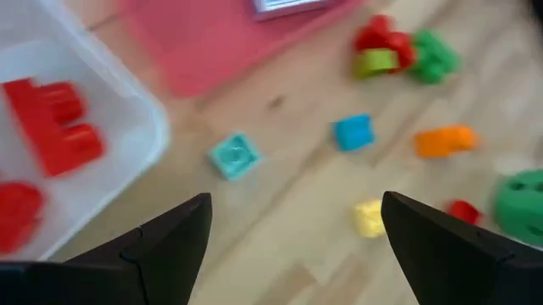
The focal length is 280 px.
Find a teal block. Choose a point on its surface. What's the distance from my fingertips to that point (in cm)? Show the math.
Where the fingertips would meet: pixel (299, 203), depth: about 11.0 cm
Teal block: pixel (233, 157), depth: about 23.2 cm
Ahead = object depth - fingertip depth = 23.2 - 11.0 = 12.2 cm
Right of the fingertips: about -4.4 cm
Down from the fingertips: about -1.8 cm
Distance = sqrt(ahead^2 + right^2 + down^2) = sqrt(12.2^2 + (-4.4)^2 + (-1.8)^2) = 13.1 cm
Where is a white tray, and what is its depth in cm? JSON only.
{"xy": [127, 127], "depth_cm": 22.3}
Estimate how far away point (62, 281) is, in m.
0.04
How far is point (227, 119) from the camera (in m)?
0.25
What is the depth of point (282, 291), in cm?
26.3
